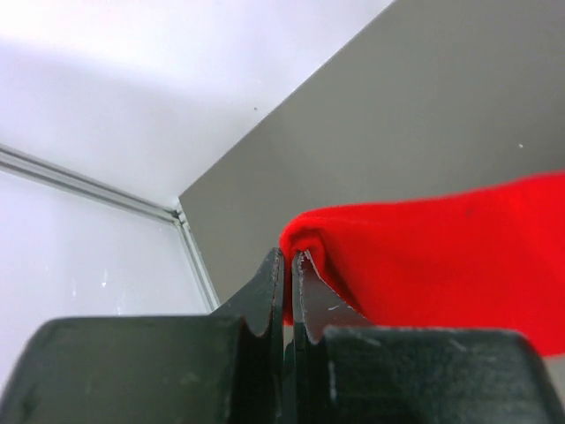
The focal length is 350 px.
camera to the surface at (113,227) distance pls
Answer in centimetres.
I'd say 68.6 centimetres.

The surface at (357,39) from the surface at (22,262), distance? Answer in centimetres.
About 71.8 centimetres, straight-line.

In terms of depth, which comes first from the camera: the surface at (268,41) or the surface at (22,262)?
The surface at (22,262), by the look of it.

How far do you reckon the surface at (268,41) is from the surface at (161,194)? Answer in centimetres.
The distance is about 41.9 centimetres.

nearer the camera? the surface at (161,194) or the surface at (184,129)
The nearer one is the surface at (184,129).

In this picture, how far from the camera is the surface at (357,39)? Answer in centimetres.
I'd estimate 71.2 centimetres.

